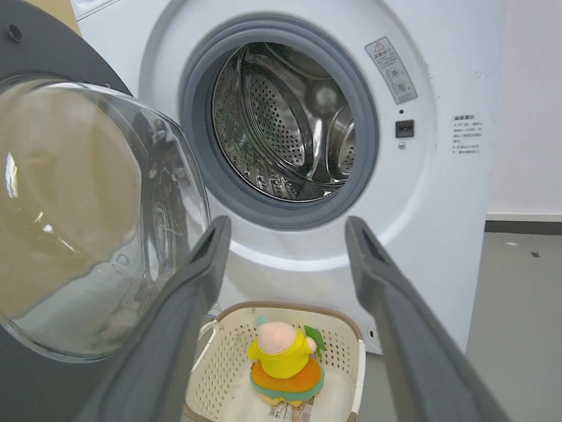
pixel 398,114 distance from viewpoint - 0.365 metres.
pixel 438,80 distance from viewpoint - 0.315 metres.
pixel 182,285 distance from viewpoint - 0.079 metres.
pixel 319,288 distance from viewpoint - 0.548 metres.
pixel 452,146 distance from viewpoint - 0.341 metres.
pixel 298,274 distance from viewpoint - 0.553 metres.
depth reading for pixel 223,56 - 0.429 metres.
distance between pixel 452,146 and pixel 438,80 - 0.079 metres.
